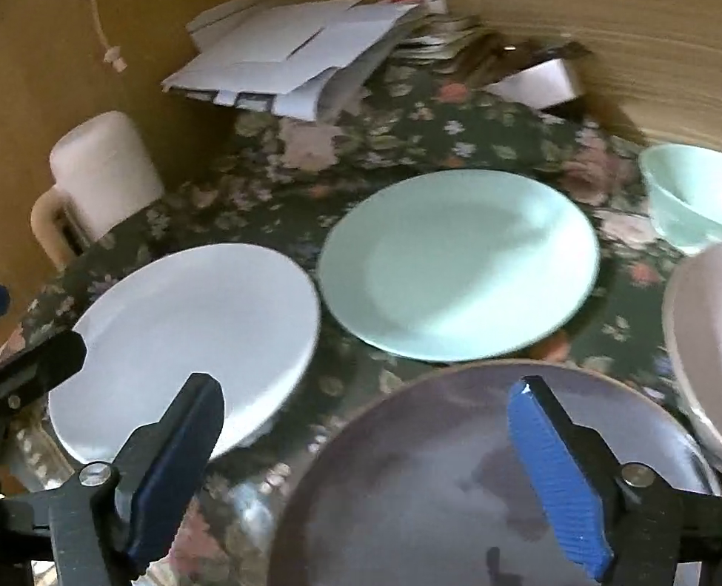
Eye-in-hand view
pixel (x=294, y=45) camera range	316 mm
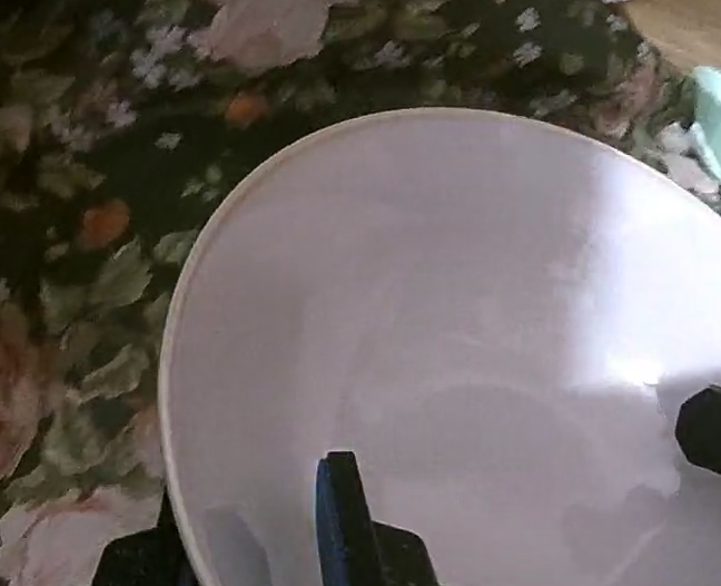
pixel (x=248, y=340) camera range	121 mm
